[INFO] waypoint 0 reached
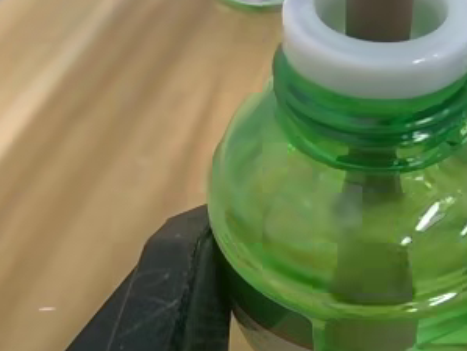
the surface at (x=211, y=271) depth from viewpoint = 79 mm.
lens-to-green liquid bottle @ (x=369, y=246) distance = 70 mm.
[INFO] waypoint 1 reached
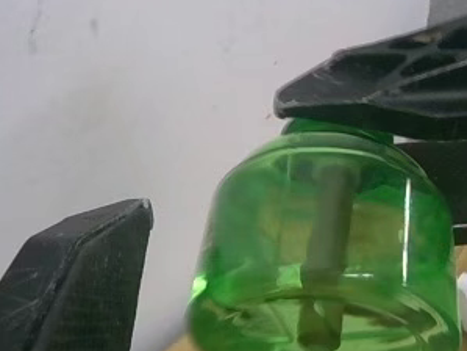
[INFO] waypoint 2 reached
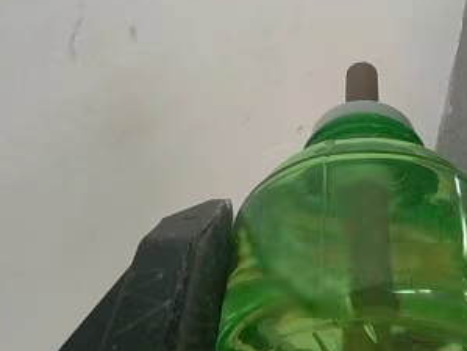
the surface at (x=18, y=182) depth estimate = 241 mm.
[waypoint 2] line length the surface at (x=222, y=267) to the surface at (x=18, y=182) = 172 mm.
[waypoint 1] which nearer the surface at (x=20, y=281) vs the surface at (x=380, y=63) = The surface at (x=20, y=281).
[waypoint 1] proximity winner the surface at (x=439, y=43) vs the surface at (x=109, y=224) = The surface at (x=109, y=224).
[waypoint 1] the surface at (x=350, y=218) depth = 103 mm.
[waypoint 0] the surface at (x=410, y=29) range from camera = 68 mm.
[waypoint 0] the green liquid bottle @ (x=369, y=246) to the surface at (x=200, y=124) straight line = 170 mm.
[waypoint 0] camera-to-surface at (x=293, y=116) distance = 70 mm.
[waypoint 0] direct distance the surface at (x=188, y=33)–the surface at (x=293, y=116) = 219 mm.
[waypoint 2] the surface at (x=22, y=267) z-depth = 252 mm.
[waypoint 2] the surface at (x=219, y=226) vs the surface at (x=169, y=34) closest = The surface at (x=219, y=226).
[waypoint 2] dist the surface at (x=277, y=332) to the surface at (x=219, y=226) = 18 mm.
